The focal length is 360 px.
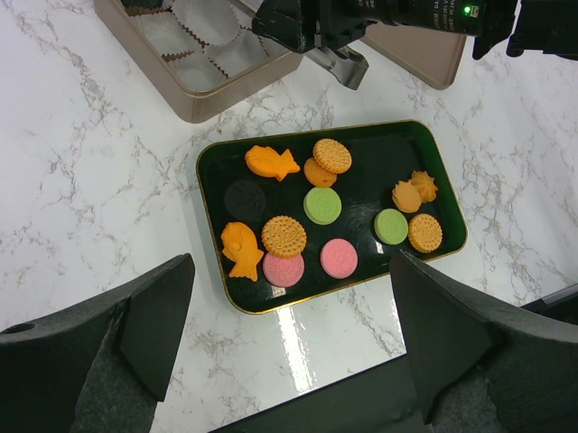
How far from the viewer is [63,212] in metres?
0.330

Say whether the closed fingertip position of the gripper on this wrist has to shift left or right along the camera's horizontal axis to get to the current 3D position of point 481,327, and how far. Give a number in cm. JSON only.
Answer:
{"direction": "right", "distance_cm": 4.2}

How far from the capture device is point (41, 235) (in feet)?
1.049

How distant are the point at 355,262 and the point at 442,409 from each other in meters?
0.306

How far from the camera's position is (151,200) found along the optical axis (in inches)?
14.10

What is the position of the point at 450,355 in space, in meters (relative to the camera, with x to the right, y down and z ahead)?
(0.041, 0.036, 0.091)

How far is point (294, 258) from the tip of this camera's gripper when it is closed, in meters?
0.230

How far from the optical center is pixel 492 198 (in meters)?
0.511

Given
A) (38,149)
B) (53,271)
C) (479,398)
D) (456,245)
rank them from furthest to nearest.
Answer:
(456,245)
(38,149)
(53,271)
(479,398)

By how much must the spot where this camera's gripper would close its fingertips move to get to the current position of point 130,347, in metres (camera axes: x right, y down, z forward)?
(-0.042, 0.016, -0.056)

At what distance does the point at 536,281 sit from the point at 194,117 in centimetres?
50.8

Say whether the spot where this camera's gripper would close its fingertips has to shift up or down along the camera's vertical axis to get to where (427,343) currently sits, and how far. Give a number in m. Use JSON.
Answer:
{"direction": "down", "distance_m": 0.020}

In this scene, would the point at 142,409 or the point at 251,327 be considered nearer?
the point at 142,409

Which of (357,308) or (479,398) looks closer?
(479,398)

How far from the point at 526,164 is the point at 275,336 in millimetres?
479

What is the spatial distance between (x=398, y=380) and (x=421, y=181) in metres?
0.242

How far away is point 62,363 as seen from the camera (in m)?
0.067

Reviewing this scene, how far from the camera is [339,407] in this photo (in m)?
0.364

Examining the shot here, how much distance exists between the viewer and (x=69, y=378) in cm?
6.9

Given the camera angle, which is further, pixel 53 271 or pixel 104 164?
pixel 104 164

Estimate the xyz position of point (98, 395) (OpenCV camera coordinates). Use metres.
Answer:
(-0.044, 0.040, 0.079)

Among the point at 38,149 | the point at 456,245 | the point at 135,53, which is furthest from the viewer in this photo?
the point at 456,245

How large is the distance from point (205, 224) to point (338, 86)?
0.258 meters

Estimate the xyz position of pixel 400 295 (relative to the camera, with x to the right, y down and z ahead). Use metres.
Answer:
(0.040, 0.030, 0.134)

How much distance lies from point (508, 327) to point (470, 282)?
43.9 cm

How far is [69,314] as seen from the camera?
0.085m

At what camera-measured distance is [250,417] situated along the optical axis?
0.337 meters
